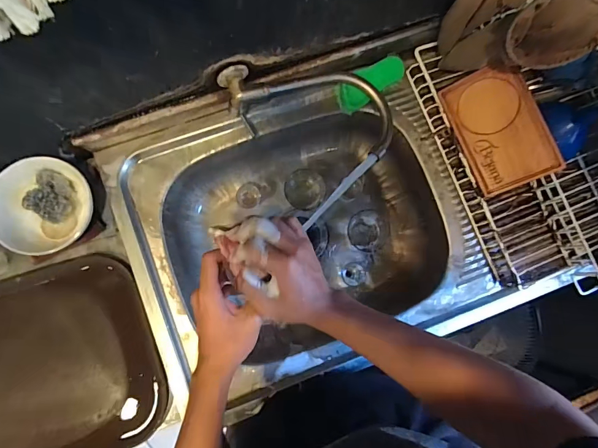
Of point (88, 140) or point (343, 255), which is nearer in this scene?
point (88, 140)

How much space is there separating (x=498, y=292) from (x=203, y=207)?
558mm

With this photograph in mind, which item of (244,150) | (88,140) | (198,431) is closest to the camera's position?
(198,431)

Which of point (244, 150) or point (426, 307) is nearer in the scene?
point (426, 307)

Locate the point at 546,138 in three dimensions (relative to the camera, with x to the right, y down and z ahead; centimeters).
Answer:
(38.2, -13.3, 58.6)

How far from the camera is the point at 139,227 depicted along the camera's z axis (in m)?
0.63

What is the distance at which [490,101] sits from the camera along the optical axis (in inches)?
23.99

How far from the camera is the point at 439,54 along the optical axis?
664 mm

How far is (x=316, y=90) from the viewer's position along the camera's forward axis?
2.144 feet

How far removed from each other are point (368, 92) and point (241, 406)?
0.55 metres

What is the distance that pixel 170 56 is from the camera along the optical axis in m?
0.47

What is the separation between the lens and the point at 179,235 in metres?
0.69

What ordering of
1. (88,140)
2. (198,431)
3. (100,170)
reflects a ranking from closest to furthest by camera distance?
(198,431) → (88,140) → (100,170)

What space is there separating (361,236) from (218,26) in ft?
1.51

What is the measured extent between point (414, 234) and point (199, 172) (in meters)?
0.44

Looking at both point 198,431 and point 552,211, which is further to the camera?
point 552,211

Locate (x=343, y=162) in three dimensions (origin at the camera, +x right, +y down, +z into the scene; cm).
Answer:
(9.2, -12.9, 78.7)

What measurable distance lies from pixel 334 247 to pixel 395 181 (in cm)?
19.9

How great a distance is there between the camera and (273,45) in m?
0.54

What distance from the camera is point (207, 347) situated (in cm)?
42.4

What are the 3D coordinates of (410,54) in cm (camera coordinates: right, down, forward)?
(19.7, -30.0, 66.7)

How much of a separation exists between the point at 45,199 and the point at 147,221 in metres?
0.15

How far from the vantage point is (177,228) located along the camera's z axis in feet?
2.26
